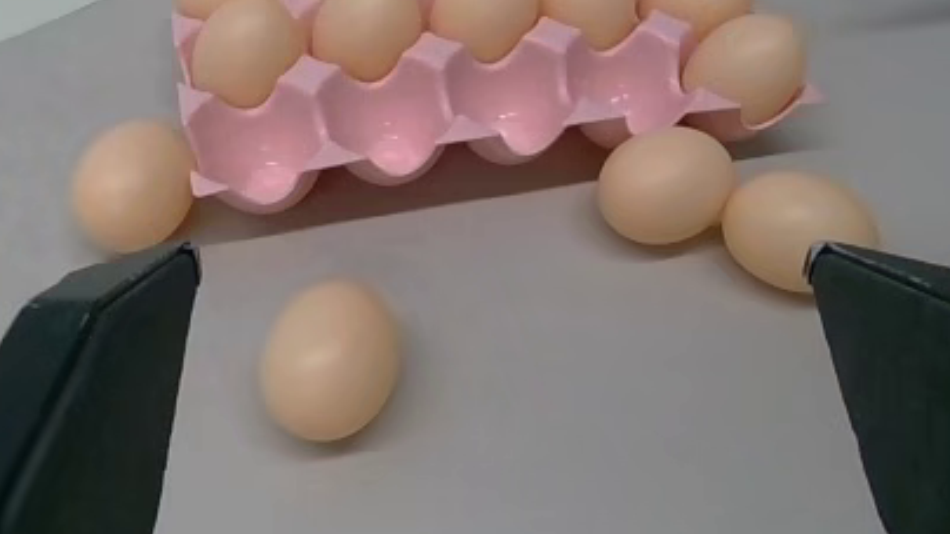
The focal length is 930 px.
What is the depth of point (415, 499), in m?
0.250
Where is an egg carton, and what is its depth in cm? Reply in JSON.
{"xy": [382, 130], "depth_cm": 33.0}
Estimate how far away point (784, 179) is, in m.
0.294
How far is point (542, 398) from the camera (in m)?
0.272
